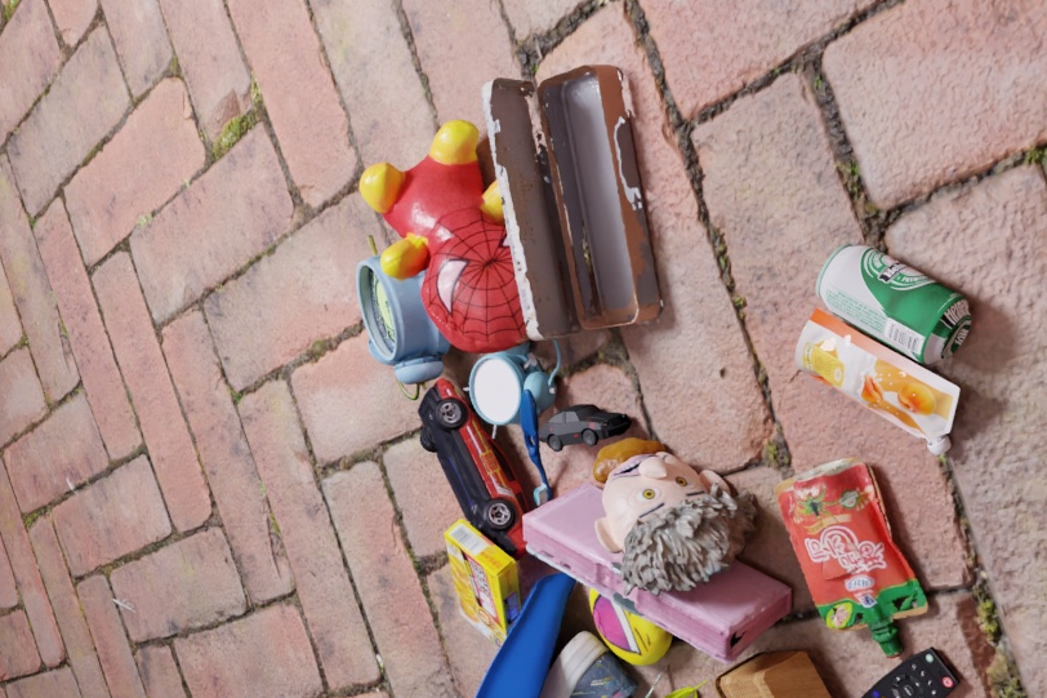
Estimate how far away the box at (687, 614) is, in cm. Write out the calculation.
Edge pixels: (532, 511), (766, 631)
True size parallel to the image plane ≈ 22.3 cm
Size in the image = √((766 - 532)² + (631 - 511)²) = 263 px
Focal length ≈ 1180 px
Depth = focal length · true size / size in the image = 1180 · 22.3 / 263 = 100.1 cm
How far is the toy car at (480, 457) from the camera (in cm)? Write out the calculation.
Edge pixels: (428, 390), (525, 552)
True size parallel to the image plane ≈ 18.5 cm
Size in the image = √((525 - 428)² + (552 - 390)²) = 189 px
Depth = focal length · true size / size in the image = 1180 · 18.5 / 189 = 115.5 cm
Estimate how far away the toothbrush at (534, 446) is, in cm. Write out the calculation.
Edge pixels: (523, 388), (543, 504)
True size parallel to the image plane ≈ 10.9 cm
Size in the image = √((543 - 523)² + (504 - 388)²) = 118 px
Depth = focal length · true size / size in the image = 1180 · 10.9 / 118 = 109.0 cm
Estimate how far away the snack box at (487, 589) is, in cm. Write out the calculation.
Edge pixels: (471, 525), (496, 644)
True size parallel to the image plane ≈ 11.9 cm
Size in the image = √((496 - 471)² + (644 - 525)²) = 122 px
Depth = focal length · true size / size in the image = 1180 · 11.9 / 122 = 115.1 cm
